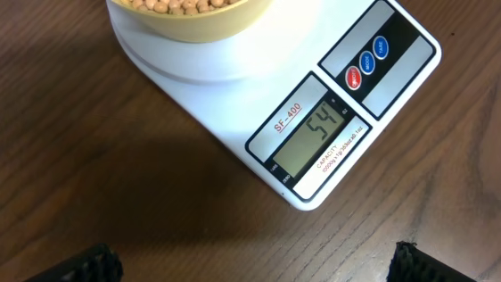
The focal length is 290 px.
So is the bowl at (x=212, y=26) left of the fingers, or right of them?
I'm going with left.
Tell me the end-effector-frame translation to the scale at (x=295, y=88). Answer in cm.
The hand-frame displacement from the fingertips to the scale at (x=295, y=88) is 2.5 centimetres to the right, 3.1 centimetres up and 11.8 centimetres forward.
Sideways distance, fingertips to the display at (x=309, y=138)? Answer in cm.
For the display at (x=309, y=138): 3.4 centimetres to the right.
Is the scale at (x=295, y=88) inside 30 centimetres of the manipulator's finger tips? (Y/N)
Y
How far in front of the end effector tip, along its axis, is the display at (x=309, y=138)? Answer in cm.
About 10.2 centimetres.
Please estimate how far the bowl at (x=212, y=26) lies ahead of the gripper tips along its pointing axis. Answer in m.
About 0.093 metres along the axis.
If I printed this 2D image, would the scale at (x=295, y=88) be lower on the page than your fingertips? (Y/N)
N.
